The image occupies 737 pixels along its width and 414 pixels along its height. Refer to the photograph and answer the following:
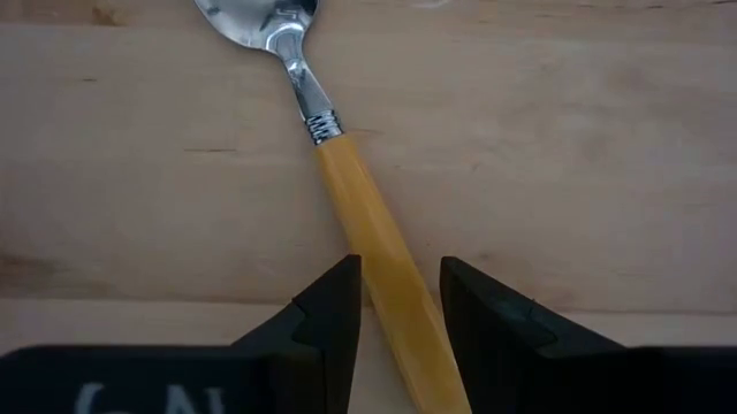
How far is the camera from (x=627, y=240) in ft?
0.42

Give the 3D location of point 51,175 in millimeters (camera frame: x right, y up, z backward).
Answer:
(-108, 12, -124)

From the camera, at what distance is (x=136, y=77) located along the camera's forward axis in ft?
0.41

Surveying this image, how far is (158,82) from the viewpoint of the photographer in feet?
0.41

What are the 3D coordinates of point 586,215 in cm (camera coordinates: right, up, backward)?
(7.4, -0.2, -12.7)

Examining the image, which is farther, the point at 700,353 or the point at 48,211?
the point at 48,211

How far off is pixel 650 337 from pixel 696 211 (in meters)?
0.05

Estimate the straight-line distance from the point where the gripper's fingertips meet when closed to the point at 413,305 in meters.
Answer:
0.01

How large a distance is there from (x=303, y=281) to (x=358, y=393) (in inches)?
1.65

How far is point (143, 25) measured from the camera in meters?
0.12

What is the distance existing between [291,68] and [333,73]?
0.045 feet

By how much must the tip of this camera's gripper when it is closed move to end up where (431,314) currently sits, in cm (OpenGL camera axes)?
(0.8, -1.3, -0.4)

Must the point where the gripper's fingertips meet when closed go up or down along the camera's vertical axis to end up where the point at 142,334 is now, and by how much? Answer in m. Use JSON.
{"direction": "down", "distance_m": 0.022}

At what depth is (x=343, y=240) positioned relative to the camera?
125 mm

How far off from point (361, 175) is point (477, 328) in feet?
0.19

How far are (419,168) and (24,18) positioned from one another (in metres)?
0.14

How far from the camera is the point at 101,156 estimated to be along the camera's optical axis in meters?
0.12

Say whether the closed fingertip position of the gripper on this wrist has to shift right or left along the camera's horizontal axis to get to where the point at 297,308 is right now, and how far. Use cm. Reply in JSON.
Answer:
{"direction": "left", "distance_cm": 2.4}

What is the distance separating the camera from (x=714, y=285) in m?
0.13

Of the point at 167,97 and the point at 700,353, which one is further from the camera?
the point at 167,97

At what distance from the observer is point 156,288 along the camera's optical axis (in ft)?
0.41

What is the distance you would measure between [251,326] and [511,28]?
13.4 centimetres

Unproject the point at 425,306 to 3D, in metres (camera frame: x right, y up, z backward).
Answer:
(0.016, -0.029, -0.114)

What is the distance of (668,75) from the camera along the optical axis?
128mm

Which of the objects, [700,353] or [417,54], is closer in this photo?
[700,353]
